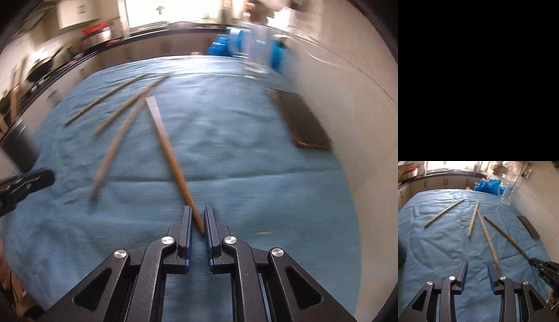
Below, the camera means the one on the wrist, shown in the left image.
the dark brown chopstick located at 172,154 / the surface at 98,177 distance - 9 cm
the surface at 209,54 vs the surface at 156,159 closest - the surface at 156,159
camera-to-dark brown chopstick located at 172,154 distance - 17 cm
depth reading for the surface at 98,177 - 15 cm
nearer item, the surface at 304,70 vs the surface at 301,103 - the surface at 301,103
